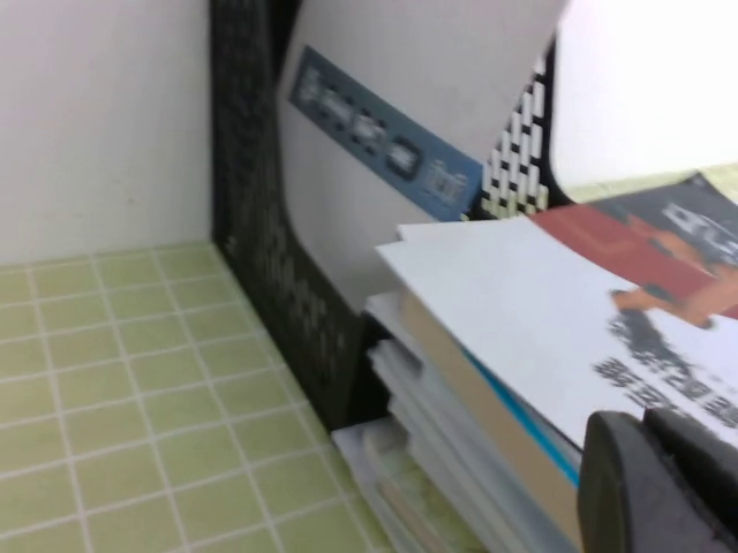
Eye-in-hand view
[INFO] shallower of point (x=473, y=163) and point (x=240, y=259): Point (x=473, y=163).
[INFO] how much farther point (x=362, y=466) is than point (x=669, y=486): 355 mm.
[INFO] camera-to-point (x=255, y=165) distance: 519 mm.
